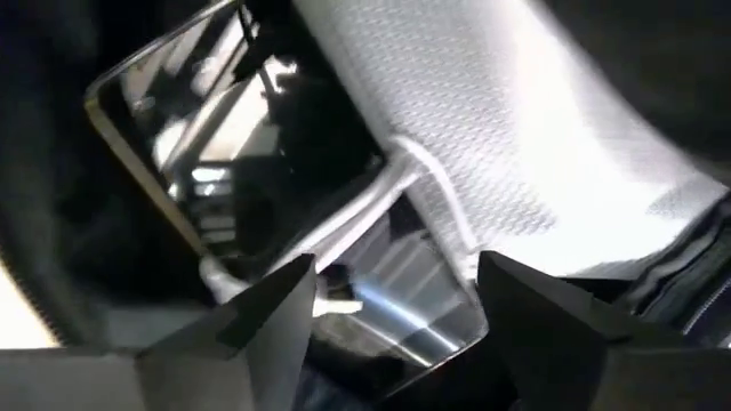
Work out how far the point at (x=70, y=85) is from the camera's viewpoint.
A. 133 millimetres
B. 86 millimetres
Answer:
A. 133 millimetres
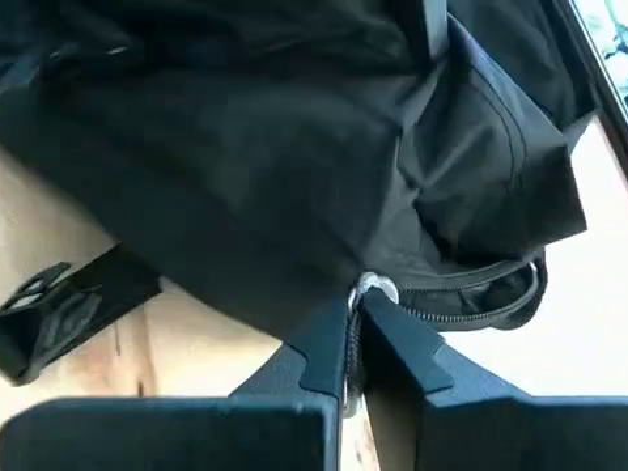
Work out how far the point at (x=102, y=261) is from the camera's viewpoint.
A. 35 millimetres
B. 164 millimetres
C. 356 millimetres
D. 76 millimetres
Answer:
B. 164 millimetres
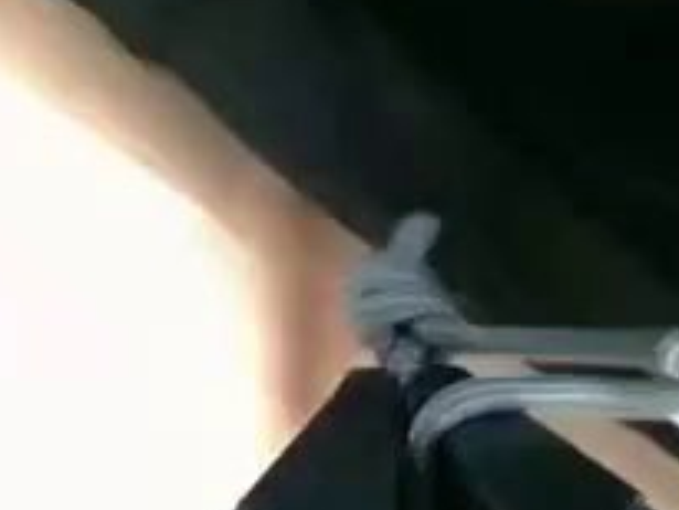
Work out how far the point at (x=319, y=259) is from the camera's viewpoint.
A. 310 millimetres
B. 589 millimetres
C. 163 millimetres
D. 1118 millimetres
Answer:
C. 163 millimetres
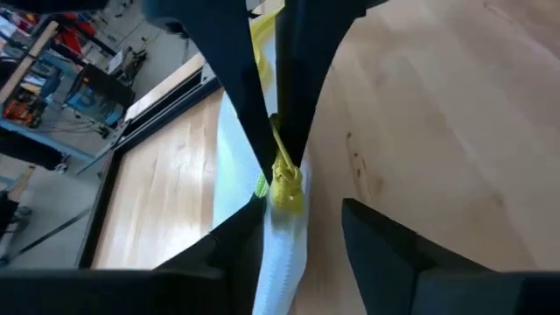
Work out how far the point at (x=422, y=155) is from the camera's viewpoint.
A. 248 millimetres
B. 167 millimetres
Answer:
A. 248 millimetres
